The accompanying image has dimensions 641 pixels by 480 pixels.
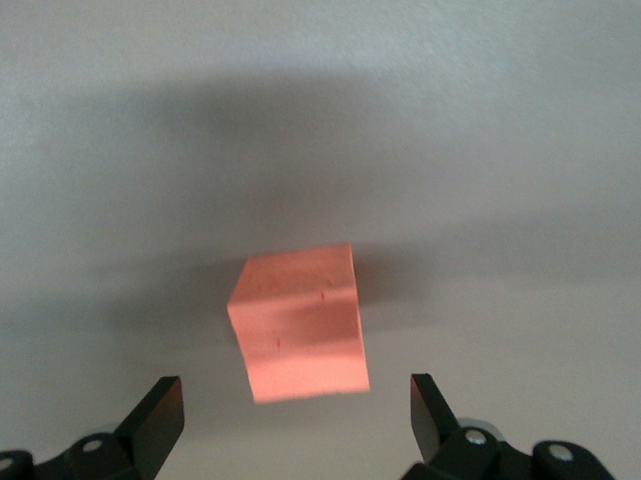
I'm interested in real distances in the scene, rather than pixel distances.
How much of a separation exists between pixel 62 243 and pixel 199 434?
0.175 metres

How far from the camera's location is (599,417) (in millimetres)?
283

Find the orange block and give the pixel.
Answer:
[301,324]

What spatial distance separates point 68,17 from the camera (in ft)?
0.627

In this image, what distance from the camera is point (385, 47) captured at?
19.3cm

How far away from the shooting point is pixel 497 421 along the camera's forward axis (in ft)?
0.941

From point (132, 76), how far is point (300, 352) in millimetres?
168

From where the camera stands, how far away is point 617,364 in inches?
10.37

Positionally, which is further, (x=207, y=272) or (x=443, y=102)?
(x=207, y=272)

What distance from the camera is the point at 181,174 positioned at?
22.1 cm

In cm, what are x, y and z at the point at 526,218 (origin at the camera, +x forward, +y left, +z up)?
(22.5, -11.9, 1.4)

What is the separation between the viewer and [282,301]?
18.7 centimetres

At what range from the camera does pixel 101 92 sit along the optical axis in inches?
8.06

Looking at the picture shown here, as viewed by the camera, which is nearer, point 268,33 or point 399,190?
point 268,33

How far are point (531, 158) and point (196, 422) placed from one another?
0.293m

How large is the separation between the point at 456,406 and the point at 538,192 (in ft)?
0.538

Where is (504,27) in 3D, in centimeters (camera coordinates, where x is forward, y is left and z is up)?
(18.7, -8.9, 10.5)

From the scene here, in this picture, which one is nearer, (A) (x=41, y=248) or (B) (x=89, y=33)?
(B) (x=89, y=33)
